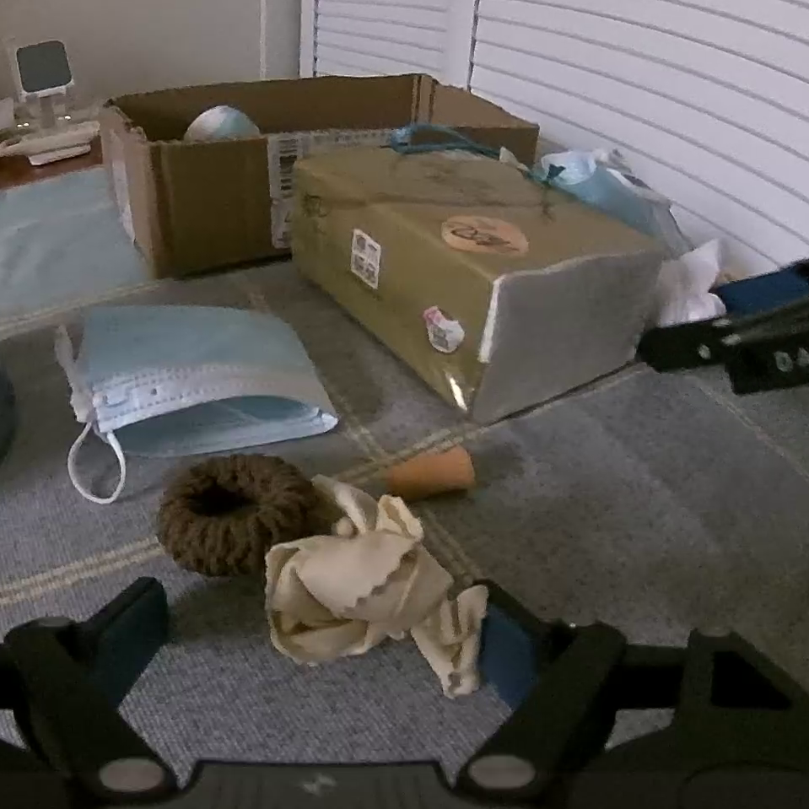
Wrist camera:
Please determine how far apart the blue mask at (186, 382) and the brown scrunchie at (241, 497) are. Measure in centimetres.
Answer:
4.1 cm
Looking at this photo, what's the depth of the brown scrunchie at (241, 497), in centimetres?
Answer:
17.2 cm
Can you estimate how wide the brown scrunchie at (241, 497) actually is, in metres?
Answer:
0.041 m
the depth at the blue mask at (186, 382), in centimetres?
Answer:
18.7 cm
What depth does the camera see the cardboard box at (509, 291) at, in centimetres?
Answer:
17.7 cm
